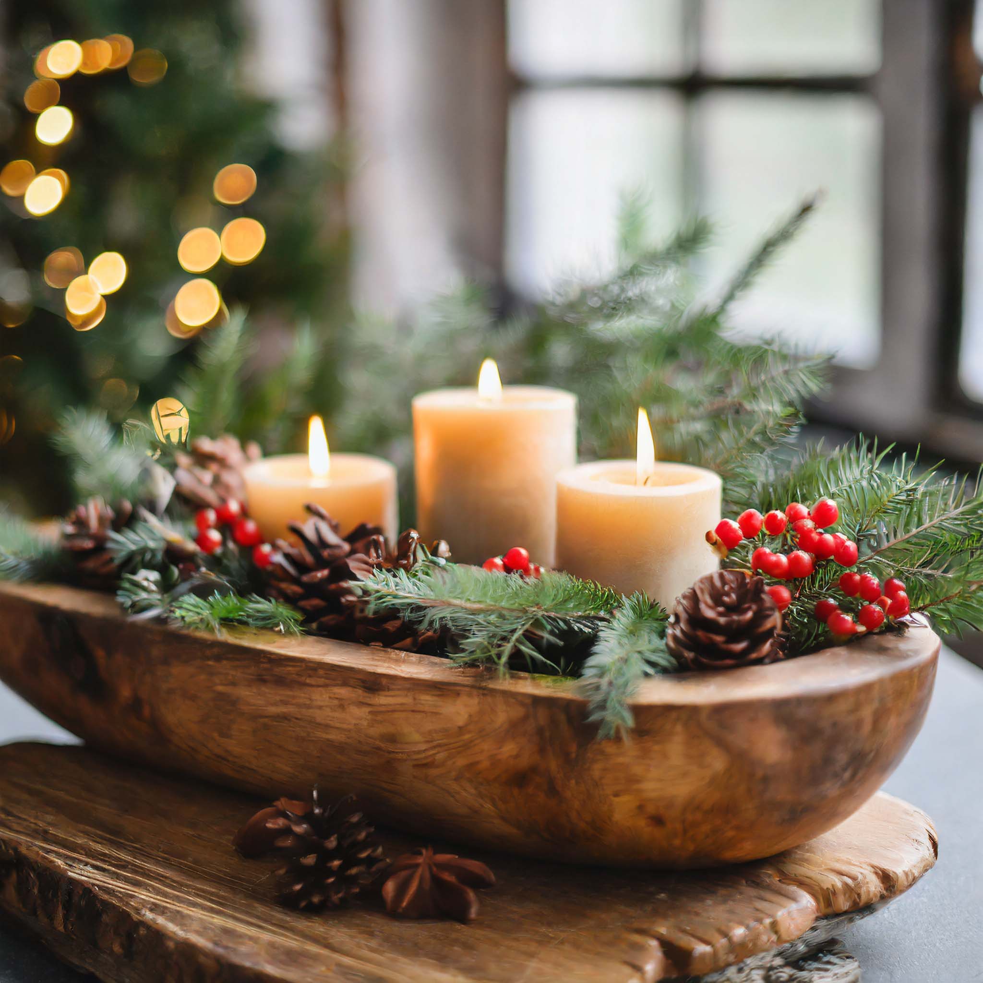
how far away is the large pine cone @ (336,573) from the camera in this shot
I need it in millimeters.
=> 685
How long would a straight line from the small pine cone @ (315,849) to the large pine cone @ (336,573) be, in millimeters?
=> 126
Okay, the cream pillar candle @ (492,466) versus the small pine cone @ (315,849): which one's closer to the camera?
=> small pine cone
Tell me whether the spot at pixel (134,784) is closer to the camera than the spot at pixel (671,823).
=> no
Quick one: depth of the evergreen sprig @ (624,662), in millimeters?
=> 585
